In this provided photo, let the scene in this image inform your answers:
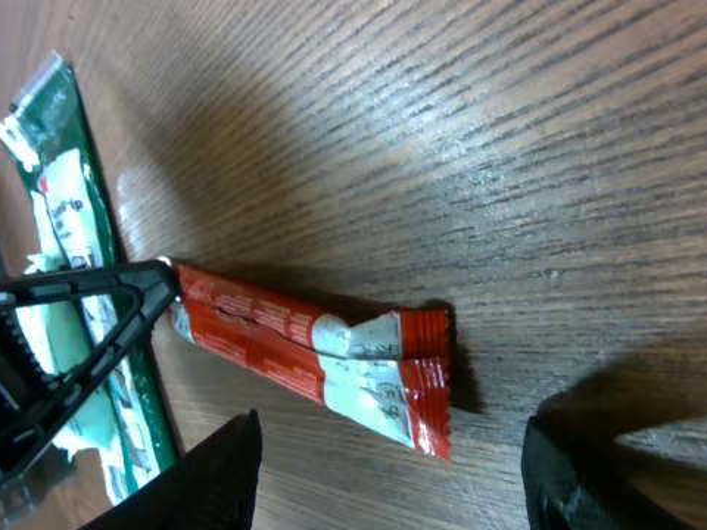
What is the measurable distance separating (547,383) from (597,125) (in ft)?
0.157

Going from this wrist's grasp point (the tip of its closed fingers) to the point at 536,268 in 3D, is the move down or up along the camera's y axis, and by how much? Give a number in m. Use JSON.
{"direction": "up", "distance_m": 0.034}

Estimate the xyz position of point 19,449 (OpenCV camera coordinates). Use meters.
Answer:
(-0.104, 0.058, 0.157)

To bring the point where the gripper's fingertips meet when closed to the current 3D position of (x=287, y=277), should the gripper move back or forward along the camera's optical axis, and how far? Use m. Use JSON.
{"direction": "forward", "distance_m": 0.050}

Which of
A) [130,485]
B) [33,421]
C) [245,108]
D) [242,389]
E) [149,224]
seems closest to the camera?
[245,108]

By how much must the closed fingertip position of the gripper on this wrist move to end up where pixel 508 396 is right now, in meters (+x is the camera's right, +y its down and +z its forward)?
(0.024, -0.008, 0.001)

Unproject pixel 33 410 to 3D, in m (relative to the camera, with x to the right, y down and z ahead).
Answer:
(-0.103, 0.047, 0.162)

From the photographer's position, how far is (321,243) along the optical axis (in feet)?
0.422

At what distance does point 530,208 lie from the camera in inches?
3.24

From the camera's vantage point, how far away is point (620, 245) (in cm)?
7.3

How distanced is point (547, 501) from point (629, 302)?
0.037 m

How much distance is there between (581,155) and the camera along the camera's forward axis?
74 millimetres

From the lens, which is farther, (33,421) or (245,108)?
(33,421)

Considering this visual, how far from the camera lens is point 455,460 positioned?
11.2 centimetres

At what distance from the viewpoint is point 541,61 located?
7.5cm

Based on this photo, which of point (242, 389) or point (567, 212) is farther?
point (242, 389)

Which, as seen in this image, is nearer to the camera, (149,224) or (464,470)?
(464,470)

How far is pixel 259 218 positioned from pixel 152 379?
0.153m

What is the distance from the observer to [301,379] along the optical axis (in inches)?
5.21

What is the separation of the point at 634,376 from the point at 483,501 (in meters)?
0.052

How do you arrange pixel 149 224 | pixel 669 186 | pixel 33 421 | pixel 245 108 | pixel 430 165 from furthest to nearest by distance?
1. pixel 149 224
2. pixel 33 421
3. pixel 245 108
4. pixel 430 165
5. pixel 669 186

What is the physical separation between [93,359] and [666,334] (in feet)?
0.563

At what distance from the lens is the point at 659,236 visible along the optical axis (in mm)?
68

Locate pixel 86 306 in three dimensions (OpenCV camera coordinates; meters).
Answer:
(-0.141, 0.022, 0.265)

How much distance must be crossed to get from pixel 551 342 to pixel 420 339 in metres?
0.029

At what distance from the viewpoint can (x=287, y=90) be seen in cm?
12.3

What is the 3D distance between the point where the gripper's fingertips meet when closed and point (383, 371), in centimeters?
1.7
